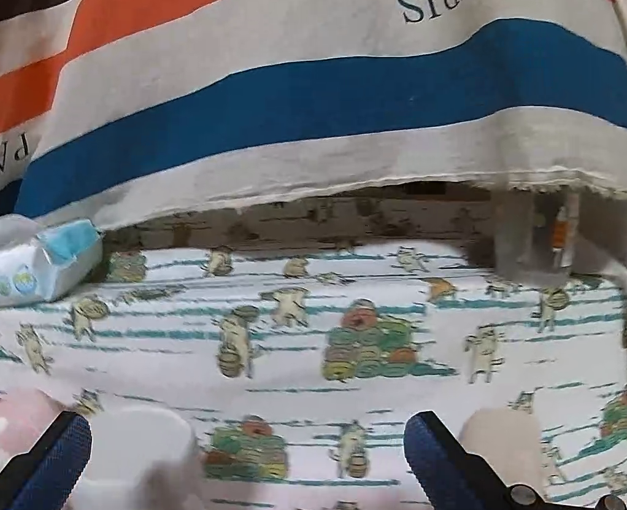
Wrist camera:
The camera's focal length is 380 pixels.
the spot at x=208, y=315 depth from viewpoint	26.9 centimetres.
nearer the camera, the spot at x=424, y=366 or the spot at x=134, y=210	The spot at x=424, y=366.
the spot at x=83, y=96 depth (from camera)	28.7 centimetres.
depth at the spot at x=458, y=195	43.7 centimetres.
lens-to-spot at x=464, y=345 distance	28.0 centimetres.
